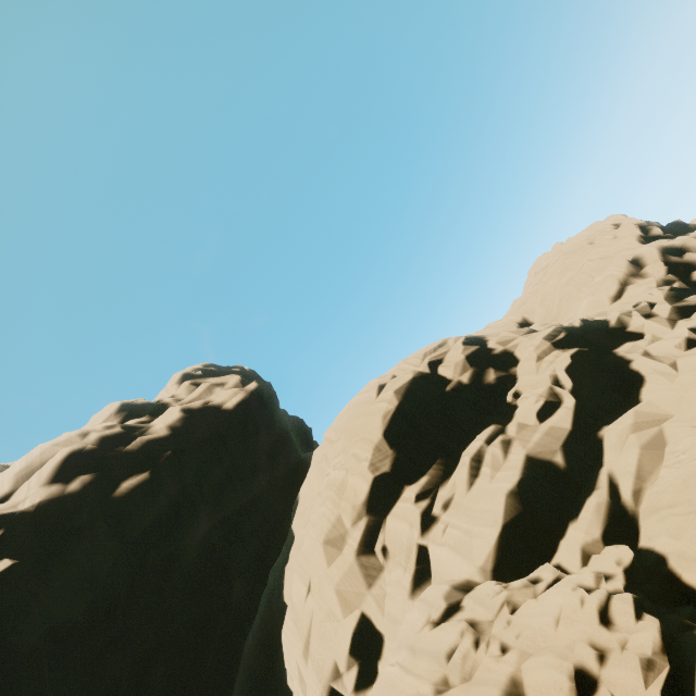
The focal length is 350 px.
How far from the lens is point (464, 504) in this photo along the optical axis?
11.4m

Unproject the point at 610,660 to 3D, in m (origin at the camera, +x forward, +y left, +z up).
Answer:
(5.73, -4.32, -5.15)

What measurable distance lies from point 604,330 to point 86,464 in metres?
33.6

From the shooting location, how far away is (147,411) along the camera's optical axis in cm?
3394

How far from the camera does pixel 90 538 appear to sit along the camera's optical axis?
19.8 meters

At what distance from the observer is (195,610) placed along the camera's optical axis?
1991 cm

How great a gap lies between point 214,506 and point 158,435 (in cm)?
716

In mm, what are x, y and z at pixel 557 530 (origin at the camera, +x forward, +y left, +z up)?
(9984, -6006, -5226)

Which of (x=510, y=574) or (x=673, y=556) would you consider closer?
(x=673, y=556)

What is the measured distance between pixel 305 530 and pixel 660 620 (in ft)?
47.3

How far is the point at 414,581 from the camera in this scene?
35.2 feet

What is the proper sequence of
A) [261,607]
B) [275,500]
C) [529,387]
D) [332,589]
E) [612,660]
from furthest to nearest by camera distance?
[275,500] → [261,607] → [529,387] → [332,589] → [612,660]

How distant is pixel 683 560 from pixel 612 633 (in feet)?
10.6

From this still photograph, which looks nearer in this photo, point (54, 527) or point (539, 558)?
point (539, 558)

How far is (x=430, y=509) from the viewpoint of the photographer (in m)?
11.9

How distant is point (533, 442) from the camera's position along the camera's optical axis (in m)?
12.8

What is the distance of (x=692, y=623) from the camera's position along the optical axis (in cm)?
613

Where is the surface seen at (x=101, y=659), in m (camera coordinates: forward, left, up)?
(16.45, 11.65, -14.73)

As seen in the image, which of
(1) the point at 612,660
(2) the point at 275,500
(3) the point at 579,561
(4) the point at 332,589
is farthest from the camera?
(2) the point at 275,500

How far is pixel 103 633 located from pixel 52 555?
15.5 feet

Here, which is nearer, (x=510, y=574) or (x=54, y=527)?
(x=510, y=574)

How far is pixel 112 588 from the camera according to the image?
63.5 feet

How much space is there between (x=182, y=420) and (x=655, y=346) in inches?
1221
